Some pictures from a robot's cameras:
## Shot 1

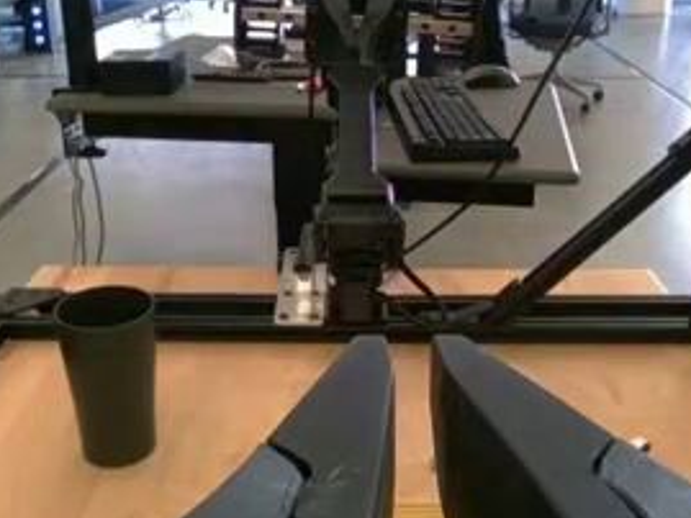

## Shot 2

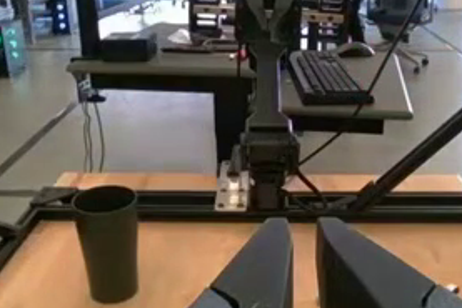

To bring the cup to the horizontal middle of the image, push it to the right.
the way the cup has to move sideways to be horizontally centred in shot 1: right.
